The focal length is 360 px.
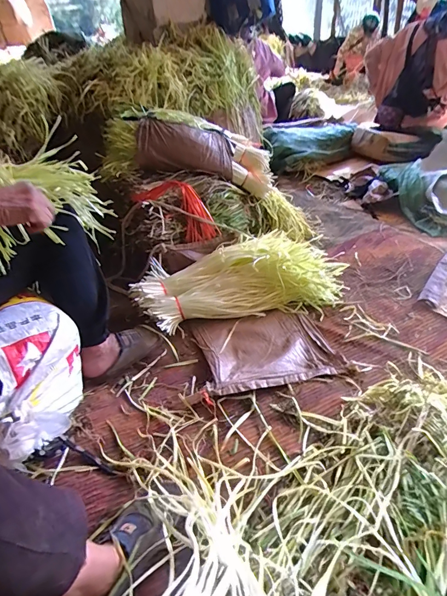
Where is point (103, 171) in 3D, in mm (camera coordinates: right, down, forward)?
(-424, -445, 1284)

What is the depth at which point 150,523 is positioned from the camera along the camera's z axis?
57.9 centimetres

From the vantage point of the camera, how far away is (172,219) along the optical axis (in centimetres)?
119.3

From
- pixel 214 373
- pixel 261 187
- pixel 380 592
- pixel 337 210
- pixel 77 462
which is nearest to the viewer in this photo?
pixel 380 592

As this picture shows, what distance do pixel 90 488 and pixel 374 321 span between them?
2.704ft

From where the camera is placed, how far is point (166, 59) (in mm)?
1476

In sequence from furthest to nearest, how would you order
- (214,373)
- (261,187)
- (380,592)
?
(261,187) > (214,373) > (380,592)

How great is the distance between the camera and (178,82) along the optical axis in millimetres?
1510

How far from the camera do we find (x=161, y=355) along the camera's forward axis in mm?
977

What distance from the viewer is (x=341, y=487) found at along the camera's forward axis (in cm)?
64.2

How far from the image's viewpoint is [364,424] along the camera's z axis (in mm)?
748

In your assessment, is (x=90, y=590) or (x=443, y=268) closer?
(x=90, y=590)

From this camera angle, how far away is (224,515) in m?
0.551

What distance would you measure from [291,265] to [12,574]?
2.958 ft

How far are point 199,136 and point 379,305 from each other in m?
0.833

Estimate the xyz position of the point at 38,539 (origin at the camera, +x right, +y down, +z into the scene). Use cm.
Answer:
(-20.1, 26.2, 39.6)

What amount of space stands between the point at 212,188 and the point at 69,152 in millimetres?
512

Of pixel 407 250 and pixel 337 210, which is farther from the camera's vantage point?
pixel 337 210

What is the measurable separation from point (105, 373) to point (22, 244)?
1.195 ft

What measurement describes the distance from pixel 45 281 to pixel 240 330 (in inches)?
20.40

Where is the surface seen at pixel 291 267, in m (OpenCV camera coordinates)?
(0.200, -0.091, 1.075)

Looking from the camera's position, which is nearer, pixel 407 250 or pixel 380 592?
pixel 380 592

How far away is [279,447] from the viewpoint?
74.0 cm
